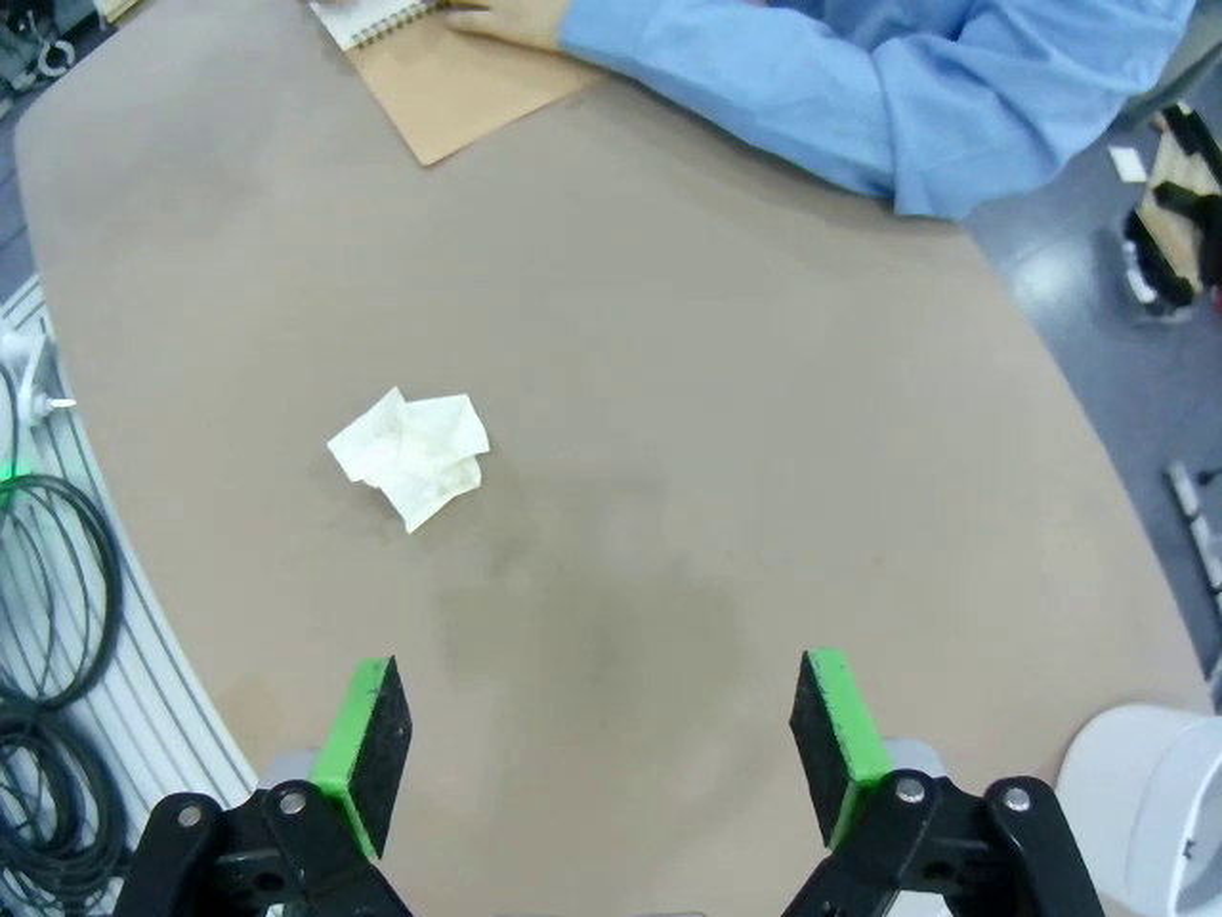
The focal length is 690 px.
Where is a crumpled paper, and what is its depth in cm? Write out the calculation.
Location: (415, 457)
Opposite edges: (373, 488), (472, 407)
Size in the image = √((472 − 373)² + (488 − 407)²) = 128 px
Physical size ≈ 7.1 cm
Distance from the camera = focal length × physical size / size in the image = 690 × 7.1 / 128 = 38.3 cm
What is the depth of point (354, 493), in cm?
38.9
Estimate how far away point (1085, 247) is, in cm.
141.0
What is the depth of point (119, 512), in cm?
37.8
